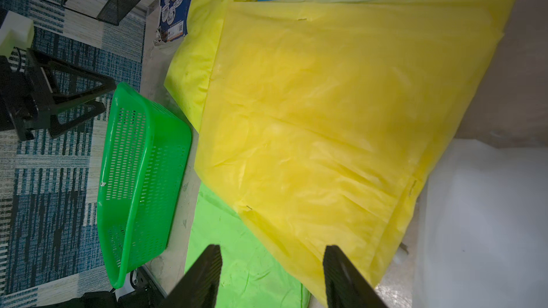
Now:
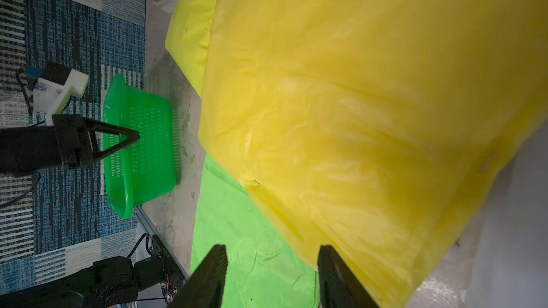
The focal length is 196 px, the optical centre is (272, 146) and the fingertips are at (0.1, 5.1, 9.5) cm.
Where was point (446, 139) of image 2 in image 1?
[385, 173]
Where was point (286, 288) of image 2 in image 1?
[276, 305]
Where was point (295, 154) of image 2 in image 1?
[281, 183]
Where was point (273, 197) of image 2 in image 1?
[263, 220]
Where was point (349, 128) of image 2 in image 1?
[321, 164]
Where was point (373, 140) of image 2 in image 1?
[338, 173]
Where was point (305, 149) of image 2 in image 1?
[289, 179]
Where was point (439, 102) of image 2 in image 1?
[378, 148]
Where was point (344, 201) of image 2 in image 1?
[321, 221]
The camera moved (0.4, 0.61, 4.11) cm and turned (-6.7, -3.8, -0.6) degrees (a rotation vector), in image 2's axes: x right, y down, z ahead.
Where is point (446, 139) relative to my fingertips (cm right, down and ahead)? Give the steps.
Match in image 1: (385, 173)
Lens distortion: small
With the camera's turn undone = (385, 173) rotated by (6.7, 3.8, 0.6) degrees = (402, 152)
Disparity in x = 402 - 446 = -44 px
Pixels from centre = 402 - 272 = 130 px
Depth = (focal length * move right - pixels from centre * move ahead) / disparity = (196 * 0.4 - 130 * 4.11) / (-44) = (78.4 - 534.3) / (-44) = -455.9 / (-44) = 10.4 cm
Right of the camera = (x - centre x) * depth / focal length = (446 - 272) * 10.4 / 196 = 9.2 cm
Down from the camera = (y - centre y) * depth / focal length = (139 - 146) * 10.4 / 196 = -0.4 cm
Offset = (right, down, depth) - fingertips = (9.2, -0.4, 10.4) - (0.1, 5.1, 9.5) = (9.1, -5.5, 0.9) cm
Between the fingers? no
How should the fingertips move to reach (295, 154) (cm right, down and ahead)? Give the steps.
Match in image 1: (281, 183)
Lens distortion: small
With the camera's turn undone = (281, 183) rotated by (6.7, 3.8, 0.6) degrees = (294, 160)
Disparity in y = 160 - 154 = 6 px, too small to triangulate
Estimated depth ~ 16.6 cm
Right of the camera = (x - centre x) * depth / focal length = (295 - 272) * 16.6 / 196 = 1.9 cm
Down from the camera = (y - centre y) * depth / focal length = (154 - 146) * 16.6 / 196 = 0.7 cm
Offset = (right, down, depth) - fingertips = (1.9, 0.7, 16.6) - (0.1, 5.1, 9.5) = (1.8, -4.4, 7.1) cm
Between the fingers? no
